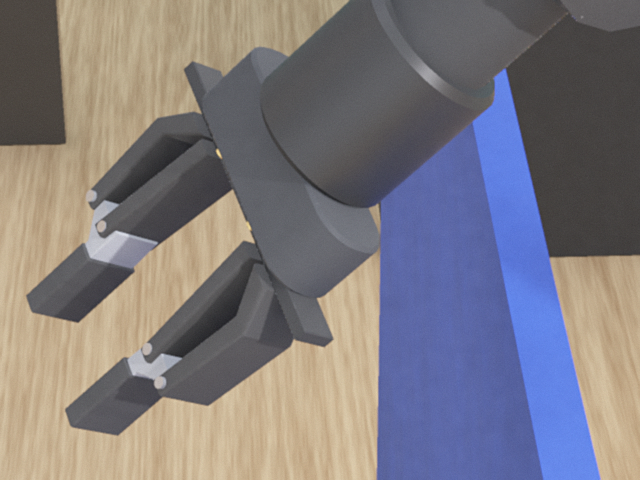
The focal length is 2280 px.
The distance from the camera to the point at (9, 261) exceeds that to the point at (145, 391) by 1913 mm.
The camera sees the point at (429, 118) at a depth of 782 mm.
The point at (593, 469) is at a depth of 803 mm.
